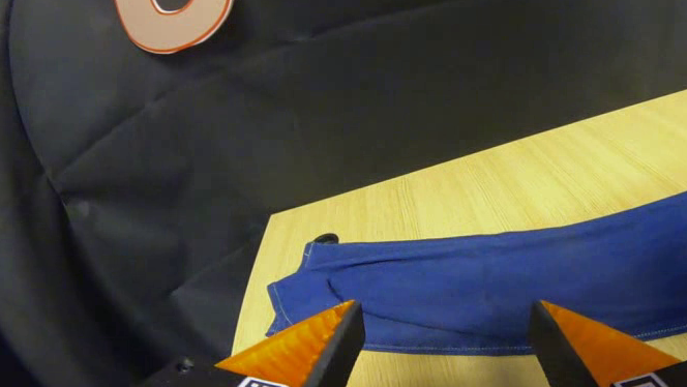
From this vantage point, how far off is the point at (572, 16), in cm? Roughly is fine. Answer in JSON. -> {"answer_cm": 38}
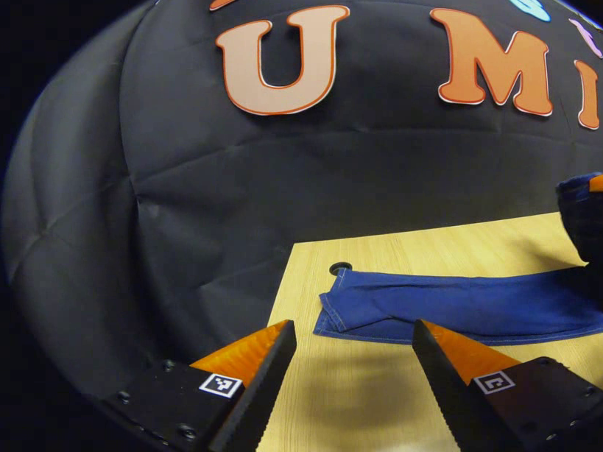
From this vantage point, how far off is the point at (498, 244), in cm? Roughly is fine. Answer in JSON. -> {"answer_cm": 46}
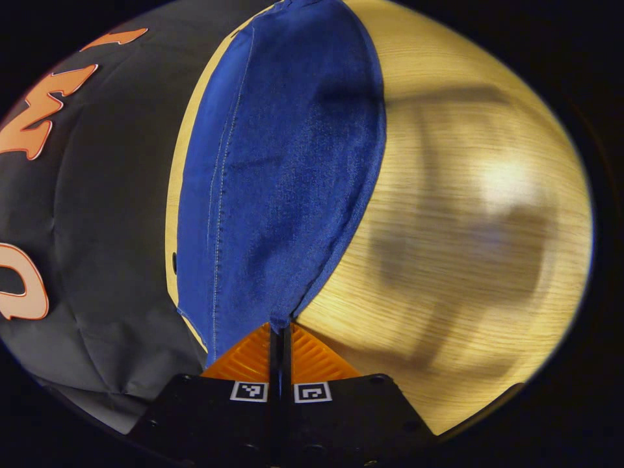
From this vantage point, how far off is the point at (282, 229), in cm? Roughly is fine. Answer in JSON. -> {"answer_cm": 15}
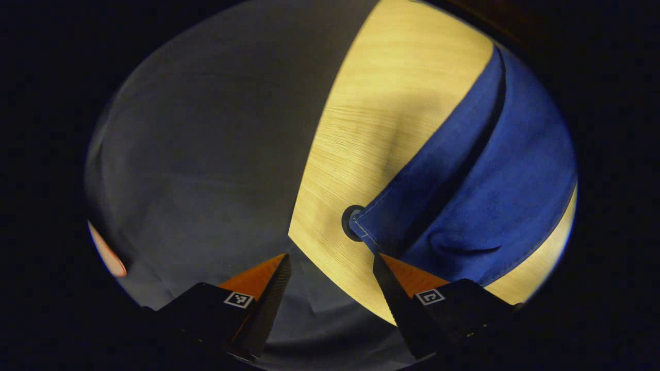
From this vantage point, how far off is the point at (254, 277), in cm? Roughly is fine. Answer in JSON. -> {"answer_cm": 10}
